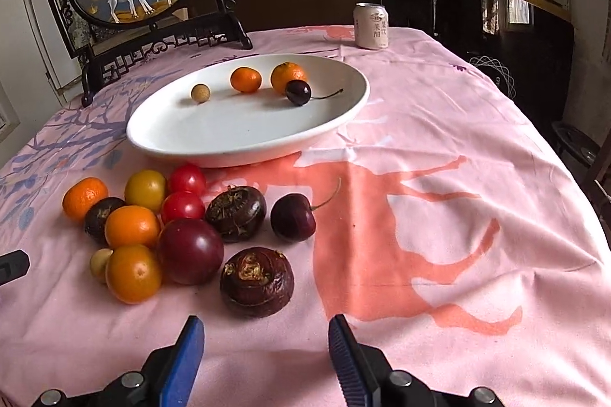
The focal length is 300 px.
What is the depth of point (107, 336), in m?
0.158
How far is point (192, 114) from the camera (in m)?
0.314
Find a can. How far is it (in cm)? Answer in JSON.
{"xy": [371, 26], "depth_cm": 39.6}
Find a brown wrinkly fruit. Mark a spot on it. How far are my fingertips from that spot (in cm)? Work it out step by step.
Where the fingertips would meet: pixel (270, 328), depth ≈ 12.9 cm
Brown wrinkly fruit: pixel (256, 282), depth ≈ 14.7 cm
Forward = object depth − fingertip depth = 14.7 − 12.9 = 1.8 cm
Right of the fingertips ≈ -0.7 cm
Down from the fingertips ≈ -1.9 cm
Distance = √(forward² + right² + down²) = √(1.8² + (-0.7)² + (-1.9)²) = 2.7 cm
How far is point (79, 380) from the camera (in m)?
0.137
